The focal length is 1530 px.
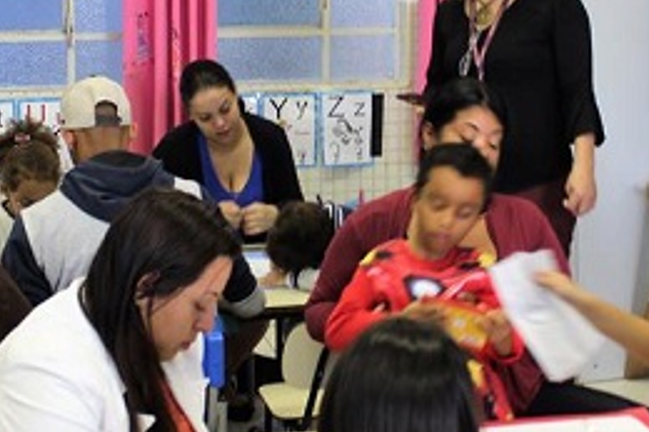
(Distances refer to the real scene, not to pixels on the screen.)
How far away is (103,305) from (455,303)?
1.03m

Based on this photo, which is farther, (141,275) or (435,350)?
(141,275)

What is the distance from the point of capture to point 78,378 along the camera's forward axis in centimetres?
250

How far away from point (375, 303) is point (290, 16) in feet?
11.6

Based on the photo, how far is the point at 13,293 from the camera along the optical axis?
3.19 m

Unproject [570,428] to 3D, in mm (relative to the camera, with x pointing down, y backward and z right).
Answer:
(454, -3295, 526)

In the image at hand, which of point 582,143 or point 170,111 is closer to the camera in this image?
point 582,143

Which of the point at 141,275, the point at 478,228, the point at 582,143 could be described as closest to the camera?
the point at 141,275

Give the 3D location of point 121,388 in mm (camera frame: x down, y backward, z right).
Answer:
(287, -2567, -339)

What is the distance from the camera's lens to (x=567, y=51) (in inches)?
181

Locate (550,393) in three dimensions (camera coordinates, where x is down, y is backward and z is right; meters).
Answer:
(0.45, -3.87, 0.57)

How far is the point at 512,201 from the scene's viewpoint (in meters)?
3.82

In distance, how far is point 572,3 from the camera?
15.1 ft

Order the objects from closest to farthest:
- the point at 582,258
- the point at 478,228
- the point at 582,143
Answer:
the point at 478,228
the point at 582,143
the point at 582,258

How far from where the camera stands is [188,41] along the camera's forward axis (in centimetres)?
637

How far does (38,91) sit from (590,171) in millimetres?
2881

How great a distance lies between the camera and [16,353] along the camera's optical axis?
2540mm

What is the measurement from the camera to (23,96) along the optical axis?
21.3 ft

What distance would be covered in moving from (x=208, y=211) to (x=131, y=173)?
1.53 meters

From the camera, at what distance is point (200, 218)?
2.58 meters

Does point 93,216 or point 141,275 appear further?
point 93,216

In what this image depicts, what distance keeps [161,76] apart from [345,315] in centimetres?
304

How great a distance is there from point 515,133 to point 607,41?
5.22 feet
